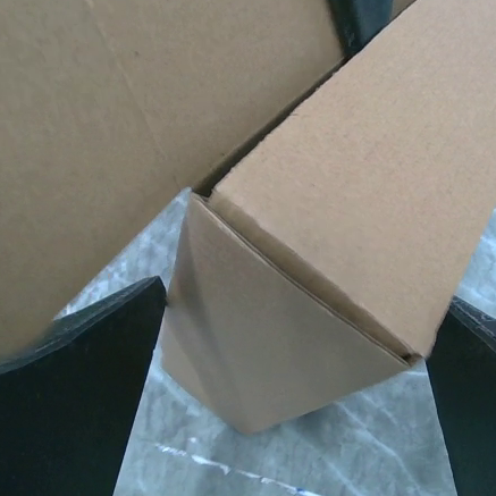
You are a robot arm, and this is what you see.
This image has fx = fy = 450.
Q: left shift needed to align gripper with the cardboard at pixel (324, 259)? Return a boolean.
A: False
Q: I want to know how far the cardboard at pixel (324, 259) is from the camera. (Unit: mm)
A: Somewhere near 96 millimeters.
